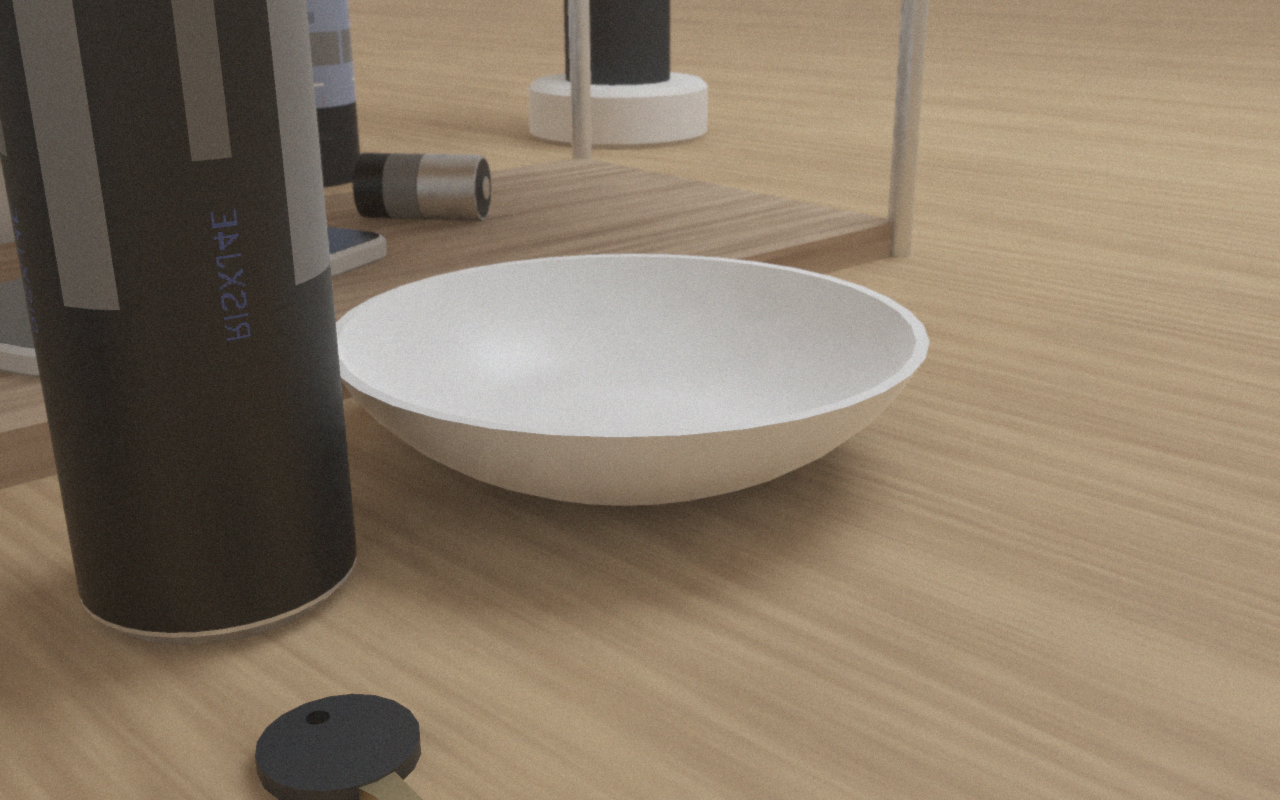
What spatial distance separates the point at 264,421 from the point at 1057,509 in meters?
0.175

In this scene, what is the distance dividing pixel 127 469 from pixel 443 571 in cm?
6.8

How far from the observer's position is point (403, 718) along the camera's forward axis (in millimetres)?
208

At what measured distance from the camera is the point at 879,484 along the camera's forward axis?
0.990ft

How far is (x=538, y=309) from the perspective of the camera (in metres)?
0.368

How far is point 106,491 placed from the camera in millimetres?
222

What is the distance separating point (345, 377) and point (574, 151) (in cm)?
38.8

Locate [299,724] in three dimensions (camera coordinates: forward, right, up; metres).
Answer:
(0.206, -0.055, -0.053)

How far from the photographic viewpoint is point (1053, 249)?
519 mm

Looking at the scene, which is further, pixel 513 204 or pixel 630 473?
pixel 513 204

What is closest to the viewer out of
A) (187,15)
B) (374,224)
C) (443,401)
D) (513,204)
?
(187,15)

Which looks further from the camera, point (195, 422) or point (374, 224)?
point (374, 224)

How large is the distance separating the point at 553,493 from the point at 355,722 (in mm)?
76

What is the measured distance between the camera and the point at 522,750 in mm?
205

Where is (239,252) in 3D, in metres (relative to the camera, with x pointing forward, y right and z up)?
(0.212, -0.067, 0.025)

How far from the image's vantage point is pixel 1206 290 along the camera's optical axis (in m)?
0.460

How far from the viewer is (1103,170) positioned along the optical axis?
684 millimetres
